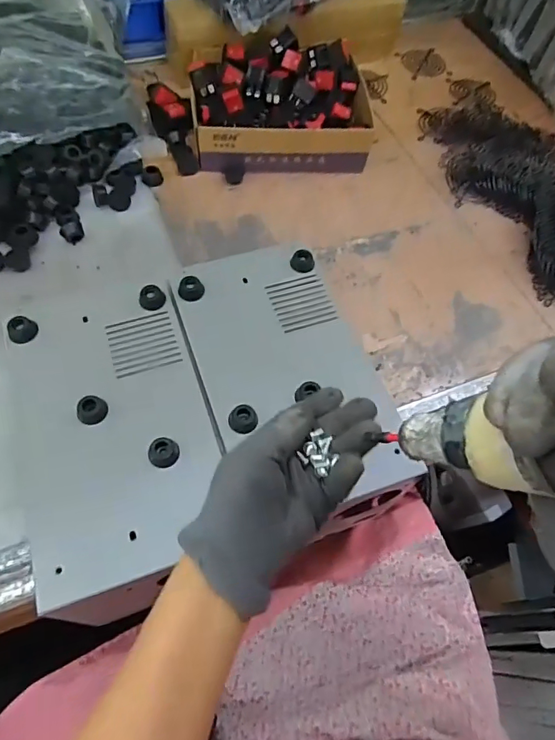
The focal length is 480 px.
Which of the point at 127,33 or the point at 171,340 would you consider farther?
the point at 127,33

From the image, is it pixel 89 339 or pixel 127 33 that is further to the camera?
pixel 127 33

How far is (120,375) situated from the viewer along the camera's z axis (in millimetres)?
429

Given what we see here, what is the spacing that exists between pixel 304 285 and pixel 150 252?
167 mm

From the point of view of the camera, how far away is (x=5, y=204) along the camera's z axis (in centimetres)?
49.3

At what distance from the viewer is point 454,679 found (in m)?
0.441

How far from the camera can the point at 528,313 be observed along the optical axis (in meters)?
0.514

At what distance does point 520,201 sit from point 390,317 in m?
0.237

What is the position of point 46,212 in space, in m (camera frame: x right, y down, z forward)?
(-0.247, -0.168, 0.518)

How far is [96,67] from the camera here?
1.862 feet

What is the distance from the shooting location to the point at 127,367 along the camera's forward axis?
0.435m

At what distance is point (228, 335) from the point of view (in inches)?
18.07

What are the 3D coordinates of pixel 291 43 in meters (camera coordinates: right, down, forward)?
(0.017, -0.393, 0.584)

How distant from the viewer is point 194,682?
0.263 m

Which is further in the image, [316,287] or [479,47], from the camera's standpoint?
[479,47]

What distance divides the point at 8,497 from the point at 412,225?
490 mm

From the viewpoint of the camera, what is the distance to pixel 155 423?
0.414m

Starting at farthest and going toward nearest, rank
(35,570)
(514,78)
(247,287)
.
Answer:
1. (514,78)
2. (247,287)
3. (35,570)

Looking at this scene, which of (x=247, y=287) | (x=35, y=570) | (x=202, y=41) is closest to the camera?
(x=35, y=570)

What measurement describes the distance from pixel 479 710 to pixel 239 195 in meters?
0.575

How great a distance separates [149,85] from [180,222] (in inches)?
9.35

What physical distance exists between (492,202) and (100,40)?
514mm

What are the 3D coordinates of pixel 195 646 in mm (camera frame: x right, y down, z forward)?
(-45, 152, 267)
